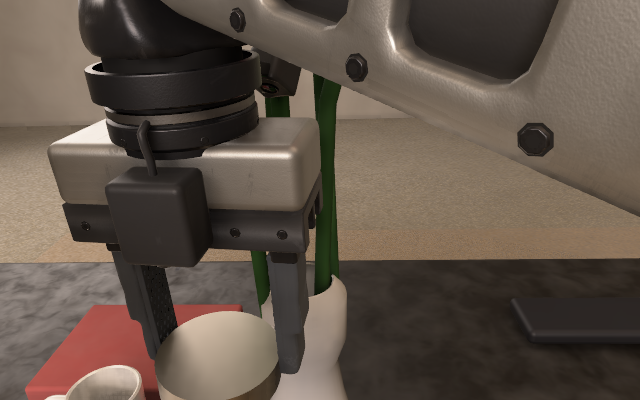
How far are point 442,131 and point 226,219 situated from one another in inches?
124.42

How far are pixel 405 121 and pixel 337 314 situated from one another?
10.721 feet

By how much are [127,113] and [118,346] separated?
19.29 inches

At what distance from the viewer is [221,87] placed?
0.169 meters

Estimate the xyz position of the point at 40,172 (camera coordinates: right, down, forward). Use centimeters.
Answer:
(-162.3, -16.0, 263.8)

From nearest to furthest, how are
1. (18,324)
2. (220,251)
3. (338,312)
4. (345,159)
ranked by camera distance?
(338,312)
(18,324)
(220,251)
(345,159)

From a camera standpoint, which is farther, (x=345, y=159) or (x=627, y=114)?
(x=345, y=159)

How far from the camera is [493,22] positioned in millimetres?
81

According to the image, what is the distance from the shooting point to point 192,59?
0.166 m

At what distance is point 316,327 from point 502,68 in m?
0.287

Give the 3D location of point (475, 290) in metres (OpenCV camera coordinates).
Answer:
(0.240, 0.140, 0.700)

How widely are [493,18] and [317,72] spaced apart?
41mm

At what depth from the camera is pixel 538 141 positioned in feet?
0.244

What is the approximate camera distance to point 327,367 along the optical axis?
373mm

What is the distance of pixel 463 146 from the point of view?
2.841 m

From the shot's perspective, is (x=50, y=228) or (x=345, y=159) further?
(x=345, y=159)

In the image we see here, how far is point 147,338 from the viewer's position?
0.249 m

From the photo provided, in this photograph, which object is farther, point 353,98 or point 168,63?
point 353,98

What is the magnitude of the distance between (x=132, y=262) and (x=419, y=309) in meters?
0.544

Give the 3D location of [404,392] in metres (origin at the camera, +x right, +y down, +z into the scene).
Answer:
(0.097, 0.221, 0.522)

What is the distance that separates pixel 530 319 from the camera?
0.599m

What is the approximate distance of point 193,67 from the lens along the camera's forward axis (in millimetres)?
167

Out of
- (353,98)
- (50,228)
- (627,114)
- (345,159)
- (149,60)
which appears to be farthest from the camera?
(353,98)
